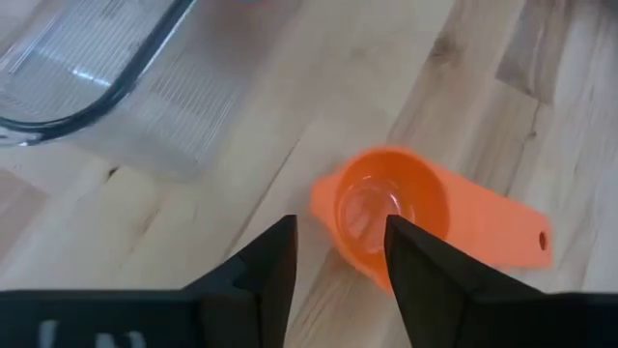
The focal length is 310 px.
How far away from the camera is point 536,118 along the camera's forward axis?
19.6cm

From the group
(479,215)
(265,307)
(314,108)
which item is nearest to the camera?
(265,307)

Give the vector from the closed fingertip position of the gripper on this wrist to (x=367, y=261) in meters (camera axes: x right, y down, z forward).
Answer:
(0.013, 0.019, 0.032)

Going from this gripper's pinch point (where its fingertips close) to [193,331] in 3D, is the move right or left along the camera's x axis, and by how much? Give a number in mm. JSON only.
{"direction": "left", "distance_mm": 24}

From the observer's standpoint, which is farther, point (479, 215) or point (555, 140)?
point (555, 140)

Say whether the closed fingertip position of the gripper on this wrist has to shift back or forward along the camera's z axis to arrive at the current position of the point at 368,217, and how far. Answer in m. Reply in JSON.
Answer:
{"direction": "forward", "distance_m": 0.047}

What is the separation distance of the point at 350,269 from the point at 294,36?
0.474 feet

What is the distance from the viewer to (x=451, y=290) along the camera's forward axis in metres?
0.064

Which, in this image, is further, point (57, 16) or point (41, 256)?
point (57, 16)

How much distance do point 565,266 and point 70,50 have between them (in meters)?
0.307

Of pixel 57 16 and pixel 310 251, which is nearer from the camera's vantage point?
pixel 310 251

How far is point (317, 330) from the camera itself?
15.3 cm

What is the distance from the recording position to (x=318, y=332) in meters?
0.152

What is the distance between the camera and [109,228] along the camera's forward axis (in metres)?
0.158

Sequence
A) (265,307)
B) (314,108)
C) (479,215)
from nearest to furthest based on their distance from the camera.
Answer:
1. (265,307)
2. (479,215)
3. (314,108)

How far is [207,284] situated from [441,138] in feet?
0.539

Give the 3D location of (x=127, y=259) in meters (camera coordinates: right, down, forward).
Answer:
(-0.092, 0.041, 0.154)

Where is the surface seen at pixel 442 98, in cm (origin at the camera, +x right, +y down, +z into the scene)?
(8.0, -4.9, 19.4)

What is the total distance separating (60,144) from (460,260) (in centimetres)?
19.8

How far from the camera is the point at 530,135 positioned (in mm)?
192

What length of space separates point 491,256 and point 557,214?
0.227ft

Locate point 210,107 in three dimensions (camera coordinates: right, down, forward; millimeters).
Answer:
(-59, -40, 180)

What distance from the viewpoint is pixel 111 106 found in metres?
0.175

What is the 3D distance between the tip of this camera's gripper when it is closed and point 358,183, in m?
0.049

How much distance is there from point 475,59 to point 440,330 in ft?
0.628

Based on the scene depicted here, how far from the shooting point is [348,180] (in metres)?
0.149

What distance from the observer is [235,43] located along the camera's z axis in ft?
0.633
